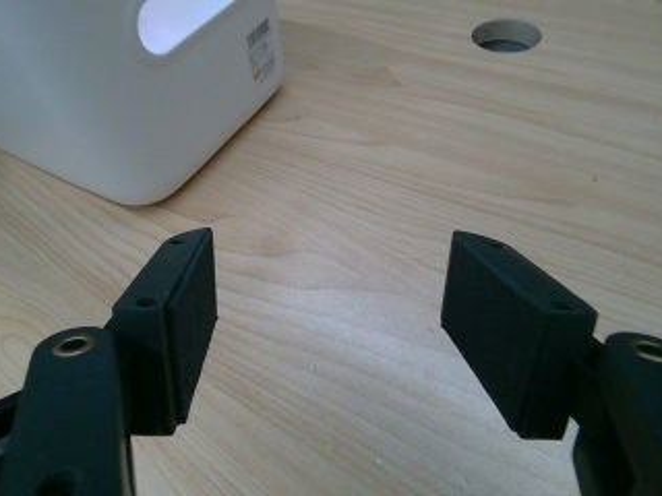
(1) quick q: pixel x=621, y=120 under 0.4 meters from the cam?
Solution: Yes.
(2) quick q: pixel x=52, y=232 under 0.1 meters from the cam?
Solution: No.
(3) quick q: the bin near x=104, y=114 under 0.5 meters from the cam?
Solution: Yes.
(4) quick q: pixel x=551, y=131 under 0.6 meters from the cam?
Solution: Yes.
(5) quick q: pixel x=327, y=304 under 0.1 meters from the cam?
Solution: No.
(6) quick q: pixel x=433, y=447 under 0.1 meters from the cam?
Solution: No.
